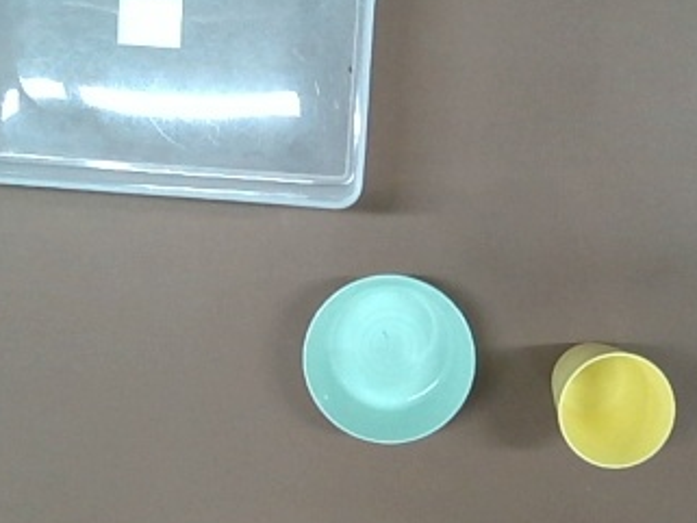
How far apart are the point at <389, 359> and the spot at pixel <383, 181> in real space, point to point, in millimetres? approximately 130 millimetres
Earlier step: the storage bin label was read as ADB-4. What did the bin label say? The bin label said ADB-4.
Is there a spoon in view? No, there is no spoon in view.
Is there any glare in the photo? Yes, bright light reflects off the clear plastic surface at the top left.
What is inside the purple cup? The cup is yellow, not purple, and it looks empty.
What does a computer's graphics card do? It processes and renders images for display on a screen.
